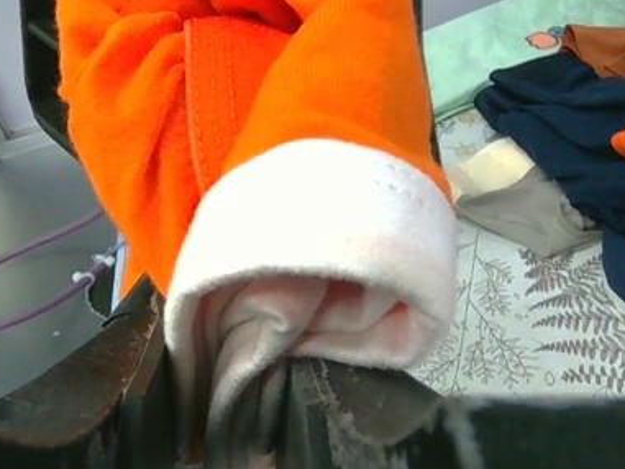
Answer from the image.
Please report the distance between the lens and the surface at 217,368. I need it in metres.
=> Roughly 0.099 m
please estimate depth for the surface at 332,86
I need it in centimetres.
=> Roughly 9.3 cm
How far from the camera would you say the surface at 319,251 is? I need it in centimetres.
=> Roughly 8.3 cm
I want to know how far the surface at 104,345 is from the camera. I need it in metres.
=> Roughly 0.097 m
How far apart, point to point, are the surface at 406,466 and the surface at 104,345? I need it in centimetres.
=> Roughly 6.2 cm
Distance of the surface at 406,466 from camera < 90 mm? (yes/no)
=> Yes
